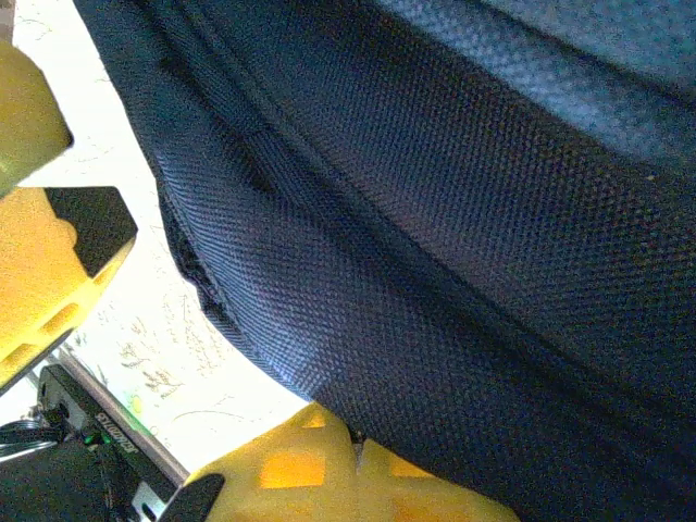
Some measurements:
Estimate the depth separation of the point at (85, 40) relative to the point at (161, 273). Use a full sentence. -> Behind the point at (161, 273), at a greater camera distance, sits the point at (85, 40), by 4.9 centimetres.
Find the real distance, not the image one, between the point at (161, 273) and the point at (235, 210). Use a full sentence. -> Going straight from the point at (161, 273) to the point at (235, 210) covers 17.0 centimetres.
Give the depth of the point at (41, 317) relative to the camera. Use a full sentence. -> The distance between the lens and the point at (41, 317) is 9.4 centimetres.
